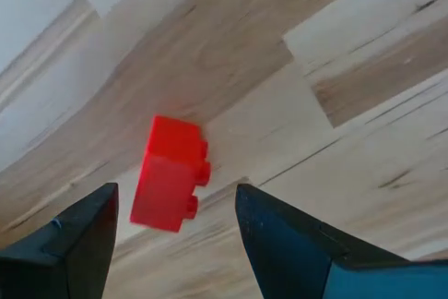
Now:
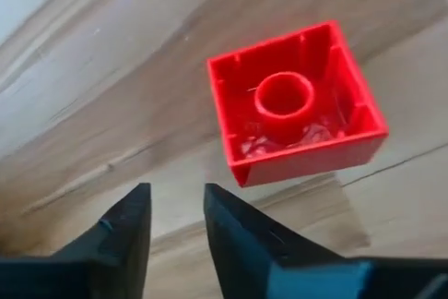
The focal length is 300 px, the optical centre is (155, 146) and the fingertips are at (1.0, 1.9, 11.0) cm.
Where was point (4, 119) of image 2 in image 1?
out of view
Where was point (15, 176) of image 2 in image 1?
out of view
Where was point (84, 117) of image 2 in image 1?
[49, 146]
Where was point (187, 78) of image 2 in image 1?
[120, 113]
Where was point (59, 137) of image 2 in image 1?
[30, 163]
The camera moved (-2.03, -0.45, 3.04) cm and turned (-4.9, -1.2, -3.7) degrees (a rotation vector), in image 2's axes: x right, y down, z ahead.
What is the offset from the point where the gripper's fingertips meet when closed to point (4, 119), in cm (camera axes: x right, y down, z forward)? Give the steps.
Match in image 1: out of view, so can't triangulate
Depth by eye ≈ 11.4 cm
Right of the camera = (x - centre x) * depth / focal length = (4 - 155) * 11.4 / 300 = -5.7 cm
Down from the camera = (y - centre y) * depth / focal length = (119 - 146) * 11.4 / 300 = -1.0 cm
From the fingertips = (right, down, depth) - fingertips = (-5.7, -1.0, 11.4) - (1.0, 1.9, 11.0) = (-6.7, -2.9, 0.4) cm
Between the fingers? no
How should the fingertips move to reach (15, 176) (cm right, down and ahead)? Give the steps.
Match in image 1: out of view, so can't triangulate
Depth by eye ≈ 12.9 cm
Right of the camera = (x - centre x) * depth / focal length = (15 - 155) * 12.9 / 300 = -6.0 cm
Down from the camera = (y - centre y) * depth / focal length = (176 - 146) * 12.9 / 300 = 1.3 cm
From the fingertips = (right, down, depth) - fingertips = (-6.0, 1.3, 12.9) - (1.0, 1.9, 11.0) = (-7.0, -0.6, 1.9) cm
Between the fingers? no
